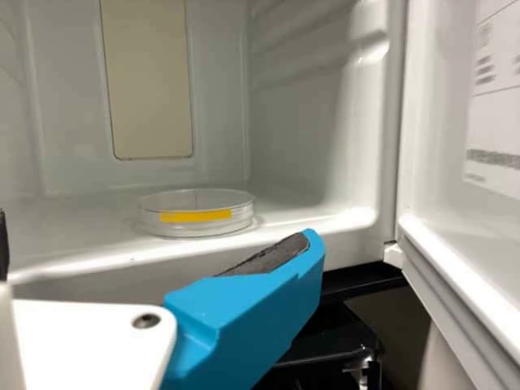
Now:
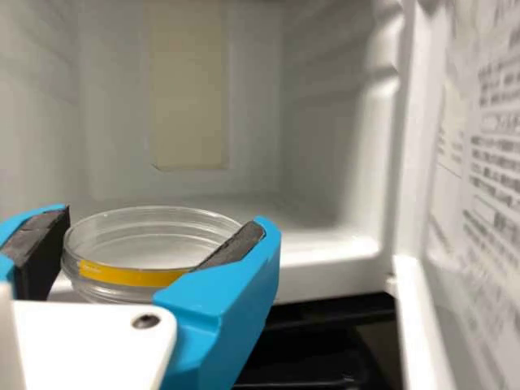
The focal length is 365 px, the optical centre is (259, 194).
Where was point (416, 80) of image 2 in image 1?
[408, 42]
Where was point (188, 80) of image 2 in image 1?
[147, 62]
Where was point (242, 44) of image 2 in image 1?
[204, 25]
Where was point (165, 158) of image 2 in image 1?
[124, 148]
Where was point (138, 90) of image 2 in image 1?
[91, 72]
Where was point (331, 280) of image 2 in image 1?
[331, 252]
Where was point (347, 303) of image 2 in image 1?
[346, 275]
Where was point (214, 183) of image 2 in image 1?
[179, 173]
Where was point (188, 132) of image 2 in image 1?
[149, 119]
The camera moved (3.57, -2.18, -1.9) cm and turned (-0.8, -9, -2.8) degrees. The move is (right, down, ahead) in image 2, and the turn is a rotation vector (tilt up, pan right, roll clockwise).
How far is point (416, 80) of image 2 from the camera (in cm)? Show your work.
In image 1: (408, 42)
Lens distortion: small
With the camera's turn undone = (408, 42) rotated by (0.8, 9, 2.8) degrees = (490, 32)
Disparity in x = 490 - 416 = 74 px
Pixels from centre = 490 - 259 = 231 px
Depth = (focal length × move right - pixels from centre × move ahead) / disparity = (365 × 3.57 - 231 × (-1.9)) / 74 = (1303.05 - (-438.9)) / 74 = 1741.95 / 74 = 23.5 cm
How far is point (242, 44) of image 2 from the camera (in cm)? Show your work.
In image 1: (204, 25)
Lens distortion: small
With the camera's turn undone = (204, 25) rotated by (0.8, 9, 2.8) degrees = (270, 19)
Disparity in x = 270 - 242 = 28 px
Pixels from centre = 270 - 259 = 11 px
Depth = (focal length × move right - pixels from centre × move ahead) / disparity = (365 × 3.57 - 11 × (-1.9)) / 28 = (1303.05 - (-20.9)) / 28 = 1323.95 / 28 = 47.3 cm
